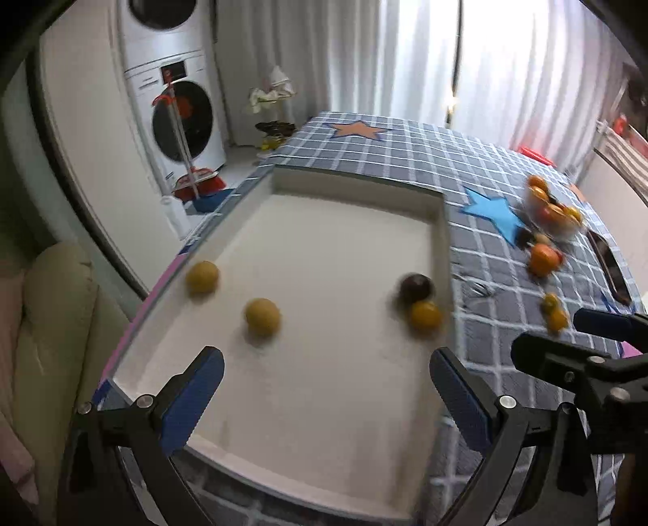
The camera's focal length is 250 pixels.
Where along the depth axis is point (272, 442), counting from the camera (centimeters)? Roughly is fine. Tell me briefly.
Point (272, 442) has a depth from the camera of 13cm.
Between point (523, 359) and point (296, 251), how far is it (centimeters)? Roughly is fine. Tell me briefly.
Between point (296, 251) and point (523, 359), the distance is 20cm.
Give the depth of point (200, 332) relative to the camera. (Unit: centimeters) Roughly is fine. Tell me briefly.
From the lens, point (200, 332) is about 18cm away.
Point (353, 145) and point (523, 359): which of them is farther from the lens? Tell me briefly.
Between point (353, 145) and point (523, 359), the one lying at greater depth is point (353, 145).
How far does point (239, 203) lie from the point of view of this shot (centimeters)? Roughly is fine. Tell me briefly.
The range from the camera to point (239, 203) is 24cm.
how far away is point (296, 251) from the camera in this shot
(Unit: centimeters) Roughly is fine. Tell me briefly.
Point (296, 251) has a depth from the camera of 23cm.
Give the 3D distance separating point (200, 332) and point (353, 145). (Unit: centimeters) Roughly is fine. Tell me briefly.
As the crow flies, point (200, 332) to point (353, 145) is 39cm.
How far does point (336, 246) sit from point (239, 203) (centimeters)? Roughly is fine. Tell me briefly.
The 3D distance between point (239, 203) and point (336, 246) comes to 11cm.
